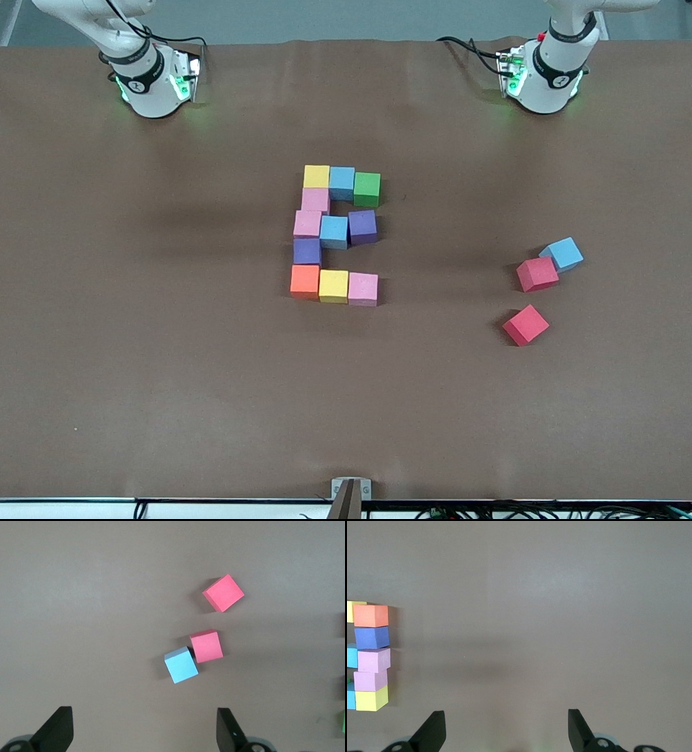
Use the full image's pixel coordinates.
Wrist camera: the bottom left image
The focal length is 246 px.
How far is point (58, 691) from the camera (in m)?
0.63
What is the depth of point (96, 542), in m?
0.59
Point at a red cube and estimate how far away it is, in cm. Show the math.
Location: (207, 646)
Edge pixels: (193, 649), (219, 642)
Apparent size = √((219 - 193)² + (649 - 642)²) = 27 px
Physical size ≈ 6.1 cm
Depth = focal length × physical size / apparent size = 246 × 6.1 / 27 = 55.6 cm
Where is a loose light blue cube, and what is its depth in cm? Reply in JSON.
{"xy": [181, 665], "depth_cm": 55.7}
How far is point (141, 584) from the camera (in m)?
0.60
